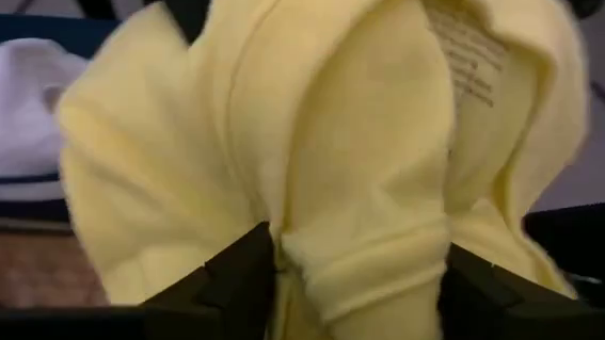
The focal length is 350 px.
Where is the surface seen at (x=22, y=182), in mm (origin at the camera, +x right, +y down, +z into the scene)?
(-238, 11, 290)

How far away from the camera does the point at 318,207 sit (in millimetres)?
87

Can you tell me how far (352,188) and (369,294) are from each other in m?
0.025

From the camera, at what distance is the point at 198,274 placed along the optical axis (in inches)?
2.78

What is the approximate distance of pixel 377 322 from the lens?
7.5cm

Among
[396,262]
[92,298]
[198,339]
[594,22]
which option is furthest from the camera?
[594,22]

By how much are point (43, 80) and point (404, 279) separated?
42.0 cm

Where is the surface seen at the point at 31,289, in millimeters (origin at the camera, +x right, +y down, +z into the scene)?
(-285, 125, 357)

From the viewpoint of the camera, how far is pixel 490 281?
0.066 metres

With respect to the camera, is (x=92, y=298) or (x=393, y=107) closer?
(x=393, y=107)

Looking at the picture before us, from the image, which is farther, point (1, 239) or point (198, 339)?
point (1, 239)

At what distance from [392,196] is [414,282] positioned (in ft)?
0.064

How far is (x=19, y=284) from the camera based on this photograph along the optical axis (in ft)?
1.180

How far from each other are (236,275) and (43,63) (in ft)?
1.404

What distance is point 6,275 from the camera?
0.365 metres

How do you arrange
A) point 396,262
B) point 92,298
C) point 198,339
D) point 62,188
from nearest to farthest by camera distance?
point 198,339
point 396,262
point 62,188
point 92,298

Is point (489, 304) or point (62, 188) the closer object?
point (489, 304)

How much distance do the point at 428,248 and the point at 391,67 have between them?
0.141 feet

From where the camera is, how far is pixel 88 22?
18.16 inches

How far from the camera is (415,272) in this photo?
75mm

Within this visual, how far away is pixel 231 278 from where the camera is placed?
6.9 centimetres

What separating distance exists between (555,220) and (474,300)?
87.2 centimetres

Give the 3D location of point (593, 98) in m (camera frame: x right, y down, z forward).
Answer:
(1.689, -0.415, 1.992)
